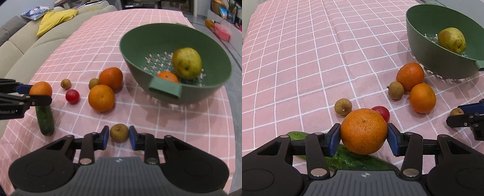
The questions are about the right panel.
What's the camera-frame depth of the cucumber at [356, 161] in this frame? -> 0.163 m
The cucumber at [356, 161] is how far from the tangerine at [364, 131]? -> 0.058 m
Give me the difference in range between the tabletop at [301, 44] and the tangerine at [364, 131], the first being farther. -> 0.209 m
